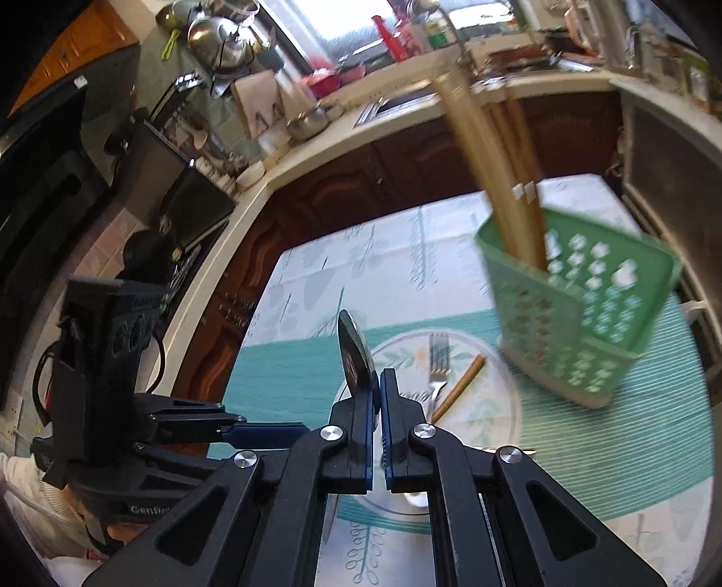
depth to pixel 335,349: 14 in.
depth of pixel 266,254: 29 in.
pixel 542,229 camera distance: 6 in.
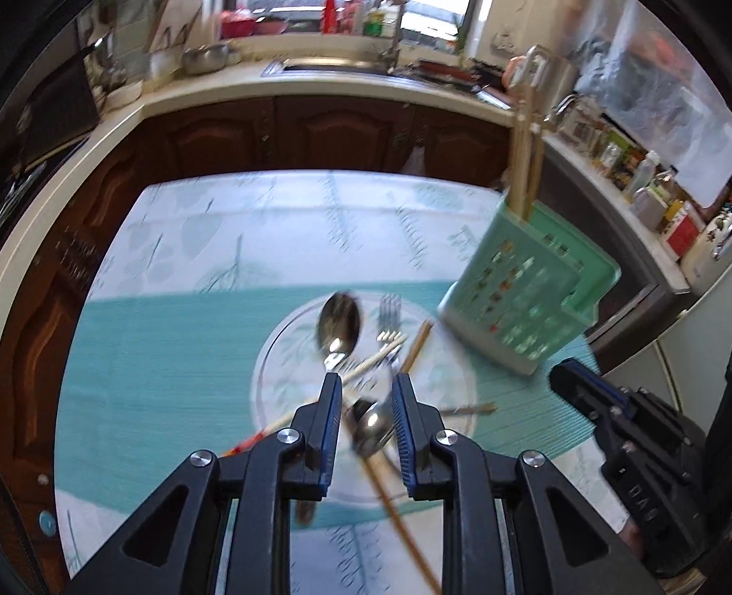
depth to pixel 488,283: 9 in.
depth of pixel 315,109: 23 in.
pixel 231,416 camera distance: 8 in.
